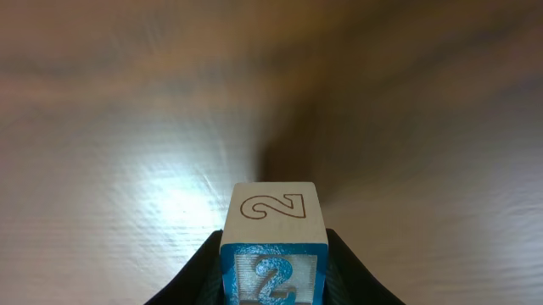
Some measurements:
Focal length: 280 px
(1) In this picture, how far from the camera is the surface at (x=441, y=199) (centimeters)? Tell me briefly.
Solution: The z-distance from the camera to the surface at (x=441, y=199) is 12.1 centimeters.
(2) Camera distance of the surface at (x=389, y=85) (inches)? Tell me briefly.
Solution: Along the camera's viewing axis, the surface at (x=389, y=85) is 4.2 inches out.
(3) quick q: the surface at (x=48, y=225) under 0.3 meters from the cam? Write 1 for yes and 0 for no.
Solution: 1
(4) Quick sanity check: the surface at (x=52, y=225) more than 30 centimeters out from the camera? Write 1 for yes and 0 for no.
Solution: 0
